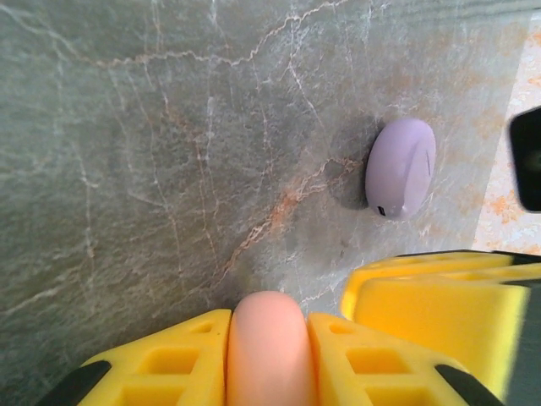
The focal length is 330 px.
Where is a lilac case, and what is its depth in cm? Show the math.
Pixel: (399, 167)
Edge pixels: (388, 217), (412, 119)
Apparent span = √((412 - 388)² + (217 - 119)²) = 101 px
True span ≈ 4.6 cm
Distance = focal length · true span / apparent span = 330 · 4.6 / 101 = 15.0 cm
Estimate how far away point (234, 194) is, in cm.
9.3
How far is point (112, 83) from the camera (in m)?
0.062
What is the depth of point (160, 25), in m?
0.066
